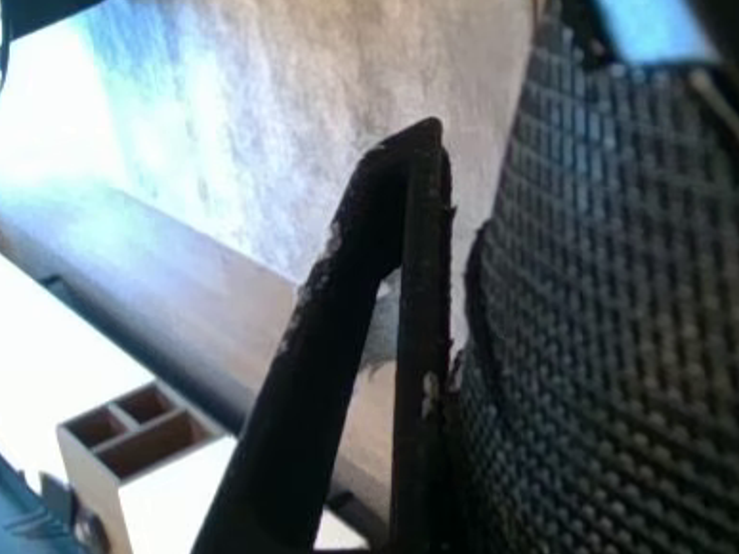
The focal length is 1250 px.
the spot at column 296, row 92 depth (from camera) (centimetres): 240.2
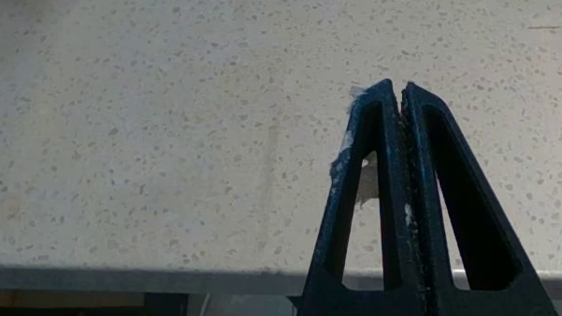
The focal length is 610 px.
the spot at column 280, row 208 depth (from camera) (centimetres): 30.1
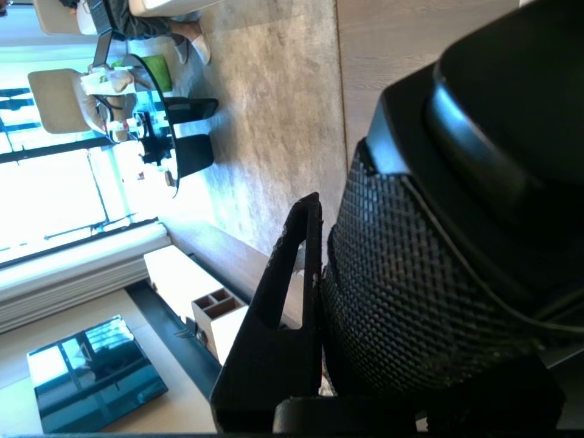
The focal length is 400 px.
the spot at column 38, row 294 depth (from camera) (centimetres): 376.9
